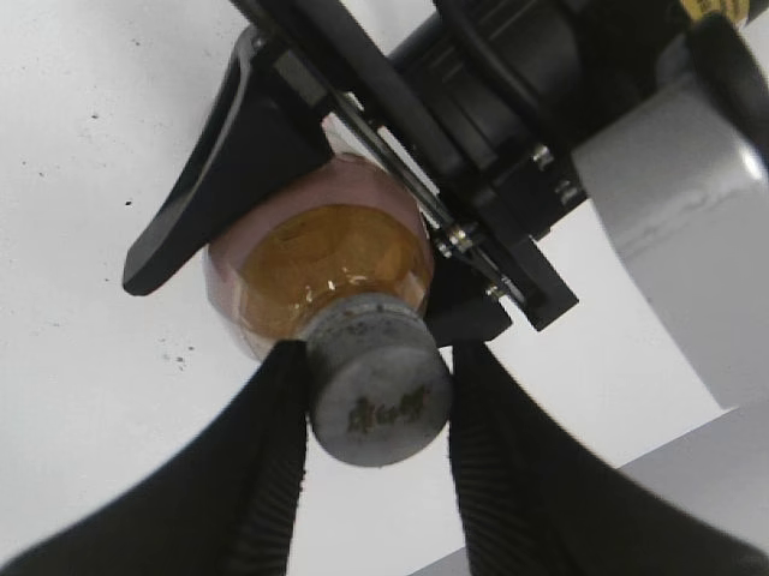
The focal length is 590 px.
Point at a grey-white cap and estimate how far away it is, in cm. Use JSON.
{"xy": [380, 405], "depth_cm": 10.8}
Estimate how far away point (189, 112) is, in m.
0.281
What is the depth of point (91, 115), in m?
0.270
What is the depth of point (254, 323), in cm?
13.6
